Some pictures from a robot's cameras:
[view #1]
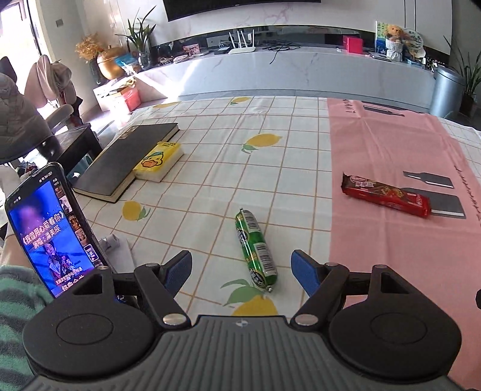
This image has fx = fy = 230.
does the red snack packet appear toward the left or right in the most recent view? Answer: Right
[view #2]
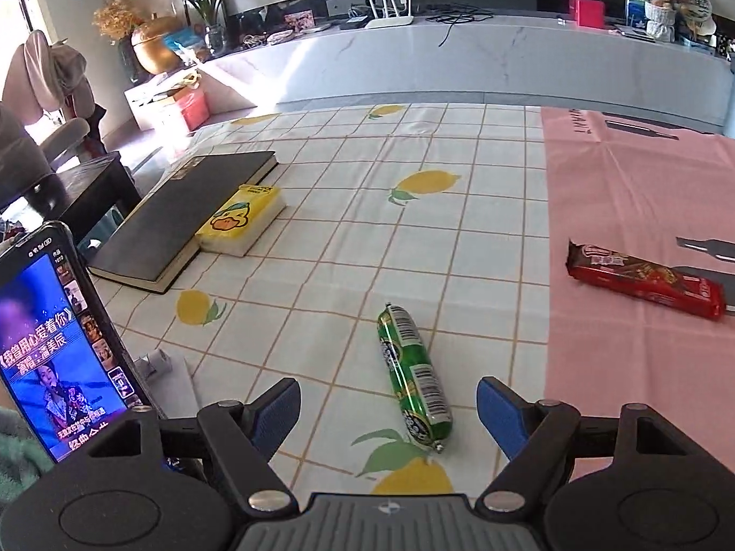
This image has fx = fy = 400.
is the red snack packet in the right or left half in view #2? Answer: Right
